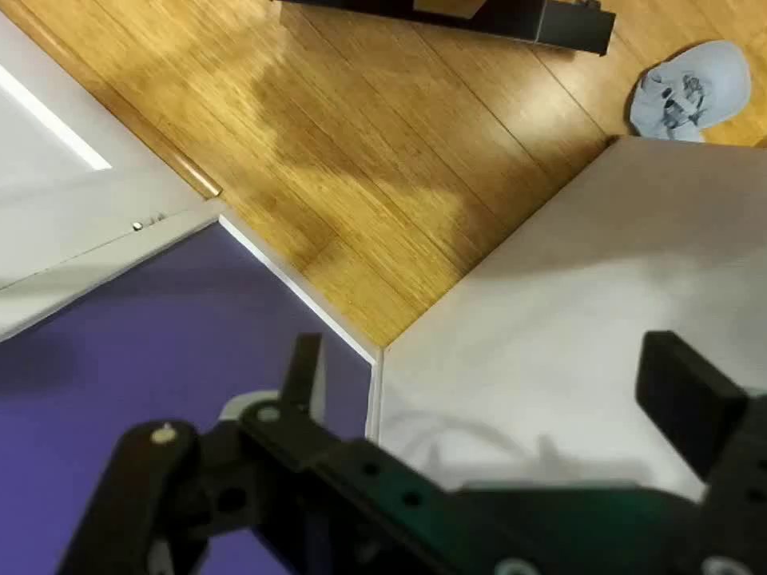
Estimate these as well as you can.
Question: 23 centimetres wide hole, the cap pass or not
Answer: Yes.

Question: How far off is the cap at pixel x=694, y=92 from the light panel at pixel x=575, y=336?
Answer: About 48 centimetres.

